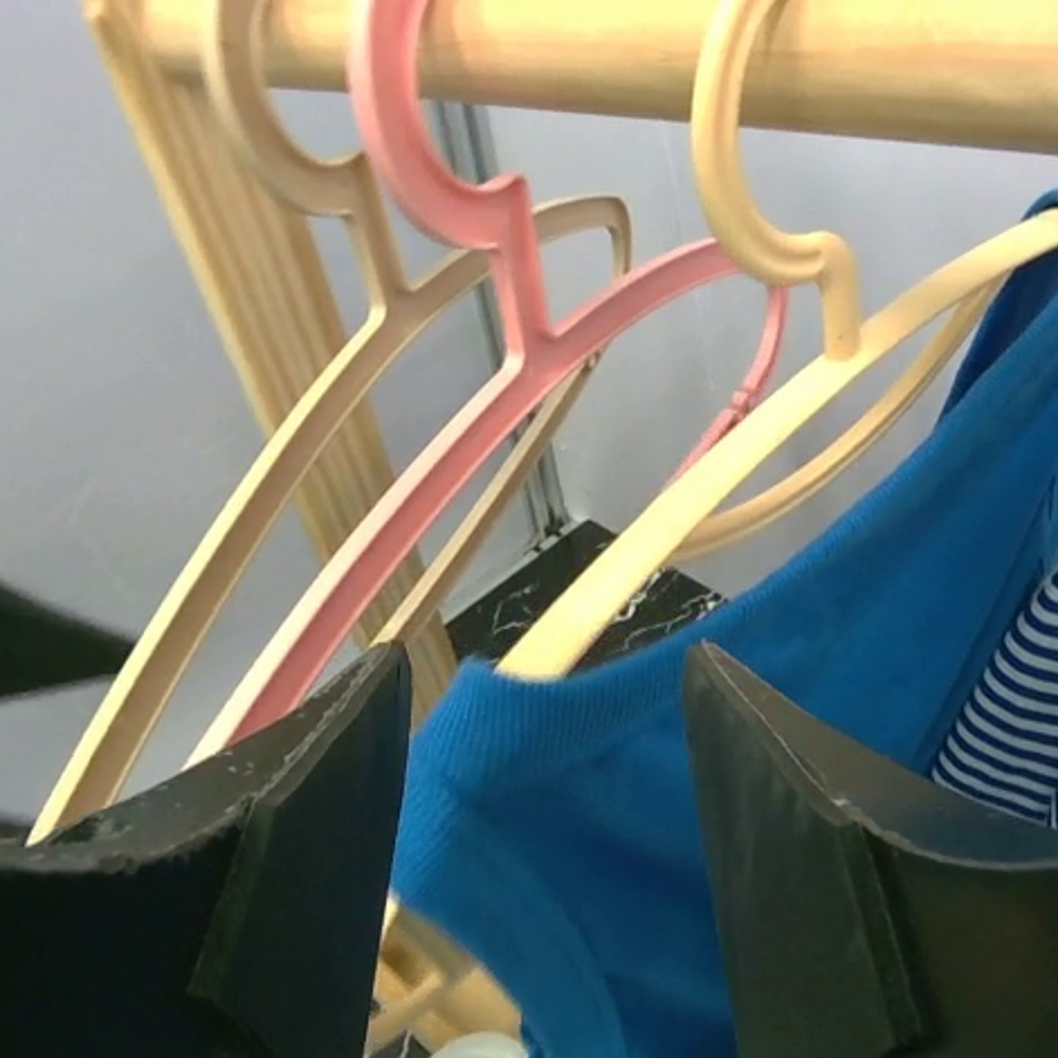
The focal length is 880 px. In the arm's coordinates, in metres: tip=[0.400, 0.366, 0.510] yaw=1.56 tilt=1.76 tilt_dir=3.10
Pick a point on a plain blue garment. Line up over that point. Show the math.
Plain blue garment: pixel (551, 852)
Going straight down, the gripper lands at: (620, 1006)
Gap right in the picture: about -0.008 m
Gap up in the picture: about 0.008 m
Picture right, in the arm's axes = (cos(yaw), sin(yaw)) = (cos(1.56), sin(1.56)) = (0.011, 1.000)
Picture up, in the arm's axes = (-sin(yaw), cos(yaw)) = (-1.000, 0.011)
Move = gap right * picture right + gap up * picture up = -0.008 * (0.011, 1.000) + 0.008 * (-1.000, 0.011) = (-0.008, -0.008) m
New position = tip + move = (0.400, 0.366) + (-0.008, -0.008) = (0.392, 0.358) m
Distance to move = sqrt((-0.008)^2 + (-0.008)^2) = 0.011 m
Lined up before moving (within 0.02 m)? 0.011 < 0.02, so yes
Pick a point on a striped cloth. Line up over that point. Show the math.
Striped cloth: pixel (1016, 751)
Going straight down, the gripper lands at: (620, 1006)
Gap right in the picture: about 0.139 m
Gap up in the picture: about 0.083 m
Picture right, in the arm's axes = (cos(yaw), sin(yaw)) = (cos(1.56), sin(1.56)) = (0.011, 1.000)
Picture up, in the arm's axes = (-sin(yaw), cos(yaw)) = (-1.000, 0.011)
Move = gap right * picture right + gap up * picture up = 0.139 * (0.011, 1.000) + 0.083 * (-1.000, 0.011) = (-0.081, 0.140) m
New position = tip + move = (0.400, 0.366) + (-0.081, 0.140) = (0.319, 0.506) m
Distance to move = sqrt((-0.081)^2 + 0.140^2) = 0.162 m
Lined up before moving (within 0.02 m)? 0.162 >= 0.02, so no
